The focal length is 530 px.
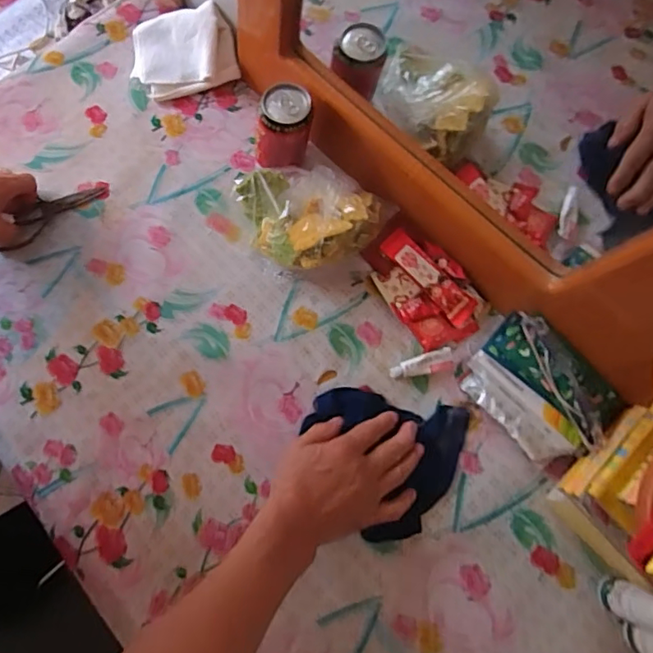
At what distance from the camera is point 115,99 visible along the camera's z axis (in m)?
0.65

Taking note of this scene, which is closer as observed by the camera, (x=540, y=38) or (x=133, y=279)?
(x=133, y=279)

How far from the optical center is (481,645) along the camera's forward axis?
0.60 m

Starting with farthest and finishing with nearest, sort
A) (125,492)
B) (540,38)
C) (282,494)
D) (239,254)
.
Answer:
(540,38) → (239,254) → (125,492) → (282,494)

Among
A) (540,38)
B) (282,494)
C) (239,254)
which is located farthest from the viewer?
(540,38)

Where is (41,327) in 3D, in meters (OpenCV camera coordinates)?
(-0.330, 0.001, 0.580)

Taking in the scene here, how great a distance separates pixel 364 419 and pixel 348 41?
1.377 ft

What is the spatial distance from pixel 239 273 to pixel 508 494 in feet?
1.22

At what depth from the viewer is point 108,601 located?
549mm

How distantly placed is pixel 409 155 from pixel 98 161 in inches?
15.09

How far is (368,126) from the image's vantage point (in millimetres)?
586

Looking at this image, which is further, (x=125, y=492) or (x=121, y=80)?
(x=121, y=80)

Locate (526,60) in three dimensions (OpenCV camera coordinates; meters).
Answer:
(0.267, -0.367, 0.740)

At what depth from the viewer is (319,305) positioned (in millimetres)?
636

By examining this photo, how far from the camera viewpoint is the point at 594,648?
614 millimetres

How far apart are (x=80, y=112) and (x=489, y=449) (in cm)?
64.6

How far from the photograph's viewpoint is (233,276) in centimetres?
63.0

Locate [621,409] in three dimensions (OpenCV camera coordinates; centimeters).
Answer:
(29.3, 7.7, 61.9)

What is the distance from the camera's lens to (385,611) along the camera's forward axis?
1.943 ft

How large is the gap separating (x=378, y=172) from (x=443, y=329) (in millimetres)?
194

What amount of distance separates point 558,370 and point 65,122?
65.3 centimetres

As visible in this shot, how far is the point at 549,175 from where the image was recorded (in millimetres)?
712
